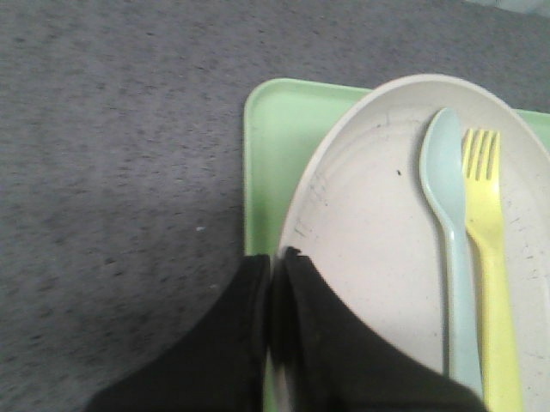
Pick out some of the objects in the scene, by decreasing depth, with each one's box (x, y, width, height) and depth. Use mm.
green tray: [244, 78, 306, 177]; 307 mm
light blue spoon: [419, 108, 63, 289]; 180 mm
yellow fork: [462, 130, 60, 282]; 168 mm

